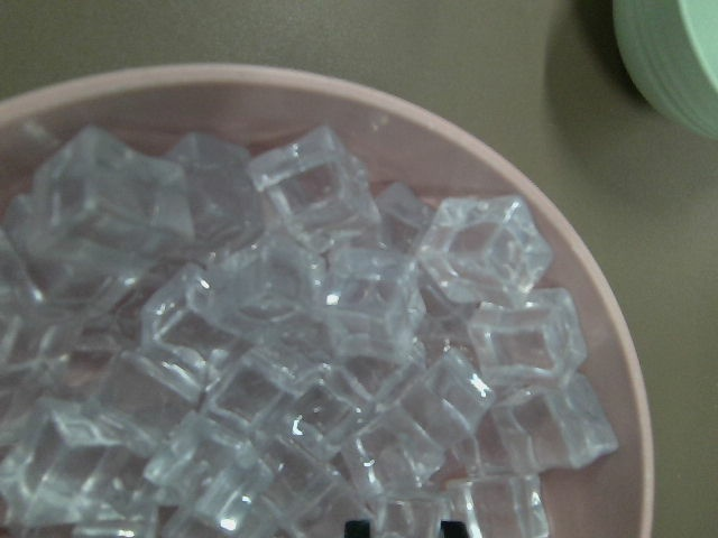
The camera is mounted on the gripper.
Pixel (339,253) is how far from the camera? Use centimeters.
13.2 cm or so.
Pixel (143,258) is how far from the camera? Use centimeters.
11.5 cm or so.
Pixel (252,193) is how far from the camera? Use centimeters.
12.2 cm or so.
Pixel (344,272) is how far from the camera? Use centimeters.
13.2 cm or so.
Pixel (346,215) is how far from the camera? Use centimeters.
12.8 cm or so.
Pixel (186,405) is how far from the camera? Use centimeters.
14.0 cm or so.
